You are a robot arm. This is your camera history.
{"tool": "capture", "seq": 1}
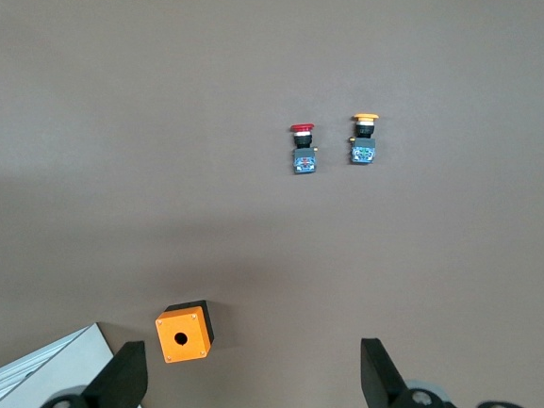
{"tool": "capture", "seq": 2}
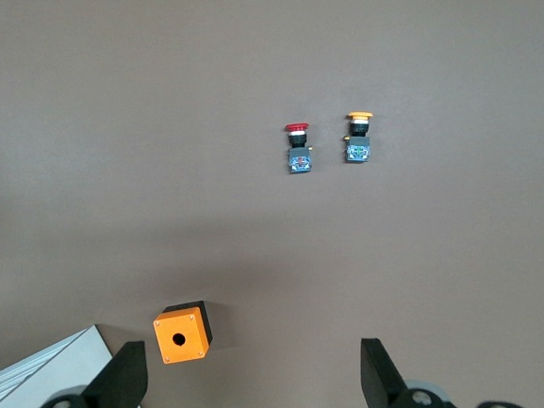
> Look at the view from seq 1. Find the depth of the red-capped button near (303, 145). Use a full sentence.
The scene depth at the red-capped button near (303, 145) is 0.587 m.
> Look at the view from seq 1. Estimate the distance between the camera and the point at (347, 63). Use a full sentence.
The range from the camera to the point at (347, 63) is 0.588 m.
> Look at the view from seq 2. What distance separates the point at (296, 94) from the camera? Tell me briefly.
The scene depth at the point at (296, 94) is 0.600 m.
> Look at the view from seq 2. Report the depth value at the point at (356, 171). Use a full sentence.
Measured from the camera, the point at (356, 171) is 0.606 m away.
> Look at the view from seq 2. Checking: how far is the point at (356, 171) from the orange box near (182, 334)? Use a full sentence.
Measured in 3D, the distance from the point at (356, 171) to the orange box near (182, 334) is 0.393 m.
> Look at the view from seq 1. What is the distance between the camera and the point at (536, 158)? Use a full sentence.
Judging by eye, the point at (536, 158) is 0.584 m from the camera.
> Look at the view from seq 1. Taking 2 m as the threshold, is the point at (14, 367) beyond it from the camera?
no
